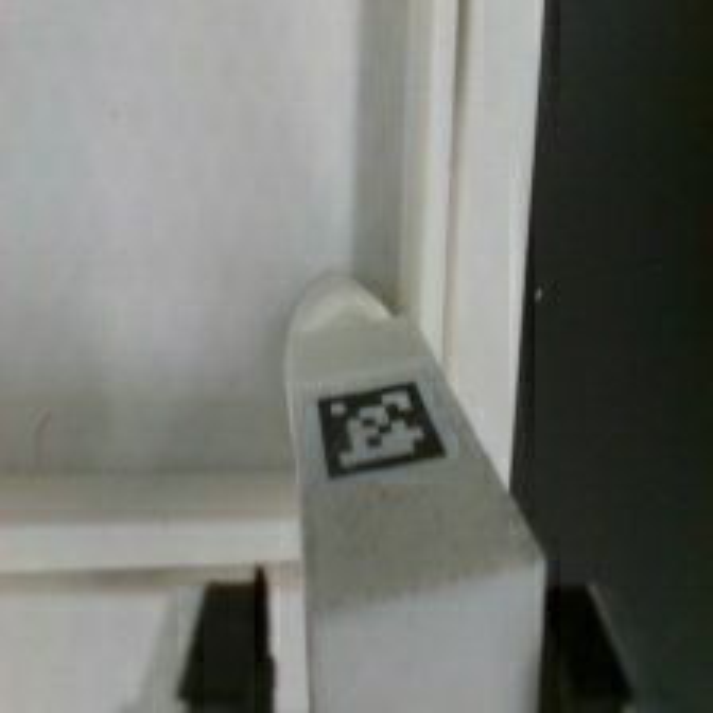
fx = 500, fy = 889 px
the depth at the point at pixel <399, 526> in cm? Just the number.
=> 7.2
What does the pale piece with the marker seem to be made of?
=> Possibly painted wood or plastic
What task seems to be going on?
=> The gripper seems to be placing or inserting a pale, marked piece at the corner of a white frame.
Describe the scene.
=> A pale, tapered piece with a rounded tip and a square black-and-white marker points into the corner of a white panelled or framed surface. Dark gripper parts show on either side of it at the bottom. The area along the right is dark and mostly plain.
